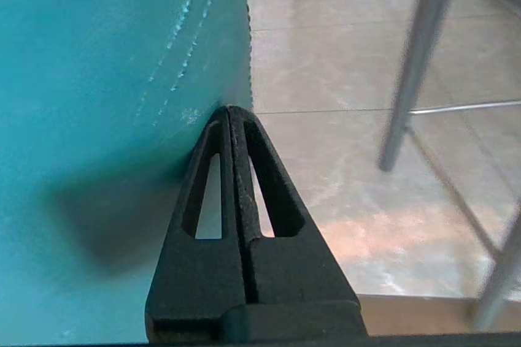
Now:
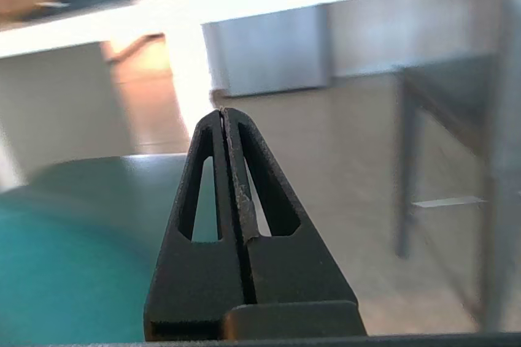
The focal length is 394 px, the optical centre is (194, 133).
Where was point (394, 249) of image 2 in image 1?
[376, 161]
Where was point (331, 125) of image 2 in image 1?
[300, 24]
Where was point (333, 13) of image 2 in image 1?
out of view
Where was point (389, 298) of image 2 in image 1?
[373, 215]
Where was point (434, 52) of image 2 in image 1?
out of view
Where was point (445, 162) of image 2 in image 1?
[424, 69]
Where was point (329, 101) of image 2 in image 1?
out of view
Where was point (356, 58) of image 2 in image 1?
out of view
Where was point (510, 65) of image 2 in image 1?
out of view
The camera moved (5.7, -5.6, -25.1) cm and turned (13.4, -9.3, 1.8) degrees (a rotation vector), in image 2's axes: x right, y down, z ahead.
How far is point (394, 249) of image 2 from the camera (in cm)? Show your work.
Match in image 1: (376, 161)
Lens distortion: small
Without the rotation = (376, 161) rotated by (-13.4, 9.3, -1.8) degrees = (475, 257)
Shift in x = 475 - 394 = 81 px
Pixels from centre = 475 - 194 = 281 px
Depth = (focal length * move right - pixels from centre * move ahead) / shift = (394 * 5.7 - 281 * (-25.1)) / 81 = (2245.8 - (-7053.1)) / 81 = 9298.9 / 81 = 114.8 cm
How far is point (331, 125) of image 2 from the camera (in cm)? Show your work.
Match in image 1: (300, 24)
Lens distortion: small
Without the rotation = (300, 24) rotated by (-13.4, 9.3, -1.8) degrees = (365, 111)
Shift in x = 365 - 331 = 34 px
Pixels from centre = 365 - 194 = 171 px
Depth = (focal length * move right - pixels from centre * move ahead) / shift = (394 * 5.7 - 171 * (-25.1)) / 34 = (2245.8 - (-4292.1)) / 34 = 6537.9 / 34 = 192.3 cm
